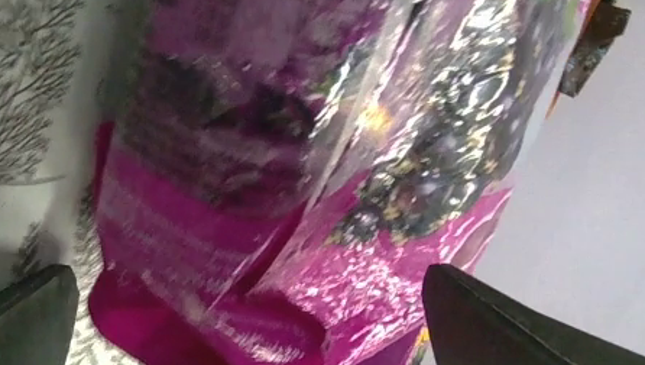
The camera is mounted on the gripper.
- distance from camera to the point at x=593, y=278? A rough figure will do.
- 86 cm
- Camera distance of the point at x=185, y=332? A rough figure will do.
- 13 cm
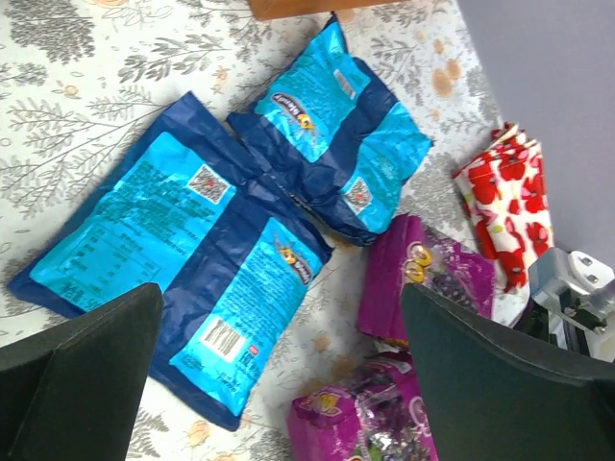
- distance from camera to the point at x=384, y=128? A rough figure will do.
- 44 cm
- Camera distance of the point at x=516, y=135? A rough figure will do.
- 60 cm
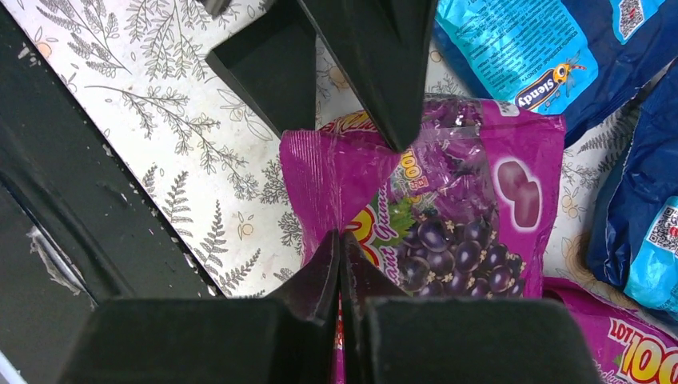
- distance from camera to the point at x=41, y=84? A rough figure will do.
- 22 cm
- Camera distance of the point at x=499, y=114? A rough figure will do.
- 15 cm
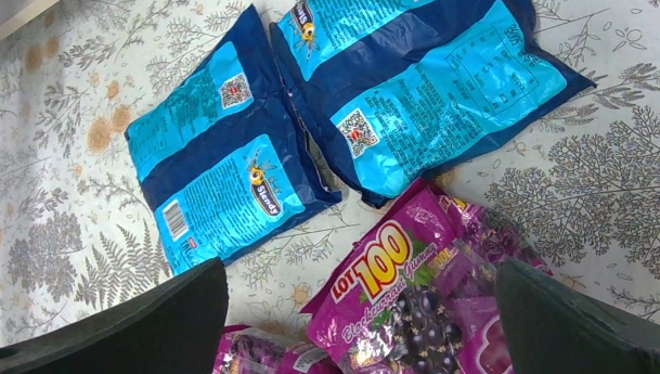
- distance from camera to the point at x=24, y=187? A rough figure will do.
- 62 cm
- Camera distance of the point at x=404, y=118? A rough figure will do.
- 32 cm
